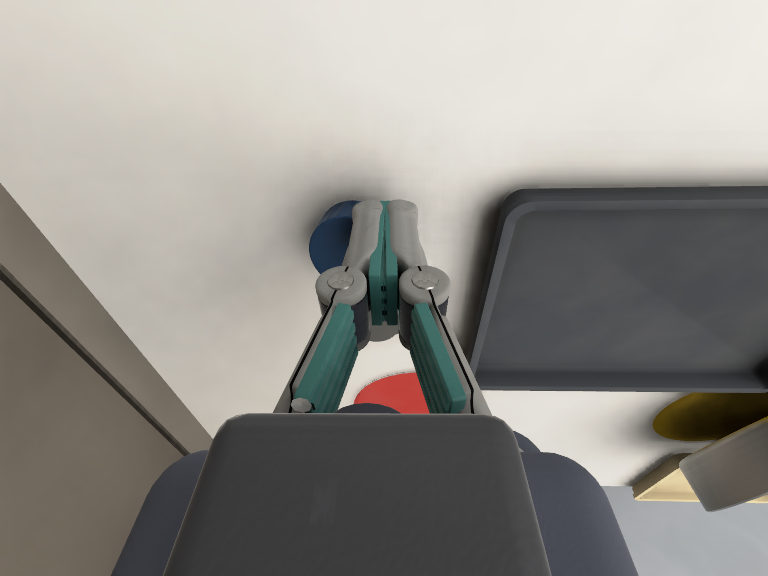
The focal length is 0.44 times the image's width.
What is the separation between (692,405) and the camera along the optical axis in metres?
0.279

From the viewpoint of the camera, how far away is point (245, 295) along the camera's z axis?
209 millimetres

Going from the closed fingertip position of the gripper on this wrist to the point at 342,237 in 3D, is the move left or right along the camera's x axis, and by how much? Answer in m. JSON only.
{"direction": "left", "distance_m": 0.018}

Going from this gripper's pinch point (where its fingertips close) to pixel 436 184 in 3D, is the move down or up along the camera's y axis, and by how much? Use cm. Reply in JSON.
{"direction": "up", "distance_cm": 3.0}

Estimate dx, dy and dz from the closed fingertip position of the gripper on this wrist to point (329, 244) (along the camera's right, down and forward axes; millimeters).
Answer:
(-24, -3, 20)

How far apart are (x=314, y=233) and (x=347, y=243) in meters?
0.015

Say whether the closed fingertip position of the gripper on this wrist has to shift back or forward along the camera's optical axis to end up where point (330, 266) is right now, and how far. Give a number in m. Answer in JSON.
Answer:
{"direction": "forward", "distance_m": 0.026}

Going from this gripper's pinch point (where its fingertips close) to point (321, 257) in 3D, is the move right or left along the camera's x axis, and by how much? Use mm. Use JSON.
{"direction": "left", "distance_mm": 29}

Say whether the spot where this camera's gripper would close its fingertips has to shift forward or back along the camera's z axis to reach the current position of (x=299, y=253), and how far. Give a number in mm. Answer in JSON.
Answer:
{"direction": "forward", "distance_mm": 51}

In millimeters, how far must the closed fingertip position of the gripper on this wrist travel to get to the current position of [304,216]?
56

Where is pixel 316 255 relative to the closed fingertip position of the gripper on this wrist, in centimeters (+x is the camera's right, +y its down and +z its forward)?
(-3.1, 0.1, 2.3)

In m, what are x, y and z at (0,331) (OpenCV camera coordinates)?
(-0.397, 0.045, 0.365)

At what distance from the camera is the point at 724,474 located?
0.791ft

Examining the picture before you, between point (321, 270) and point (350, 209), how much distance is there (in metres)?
0.031

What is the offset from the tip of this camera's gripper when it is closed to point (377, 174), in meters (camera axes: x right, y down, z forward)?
(-0.003, -0.034, 0.019)

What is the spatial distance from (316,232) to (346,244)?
0.045 feet

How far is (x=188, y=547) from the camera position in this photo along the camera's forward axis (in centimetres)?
2.9

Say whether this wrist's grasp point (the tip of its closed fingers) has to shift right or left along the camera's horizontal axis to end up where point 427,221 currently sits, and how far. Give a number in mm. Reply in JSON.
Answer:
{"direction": "right", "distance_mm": 21}

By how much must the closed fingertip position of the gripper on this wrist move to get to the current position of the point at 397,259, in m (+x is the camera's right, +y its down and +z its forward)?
(0.004, 0.007, -0.024)

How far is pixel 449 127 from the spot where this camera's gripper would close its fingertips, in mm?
54
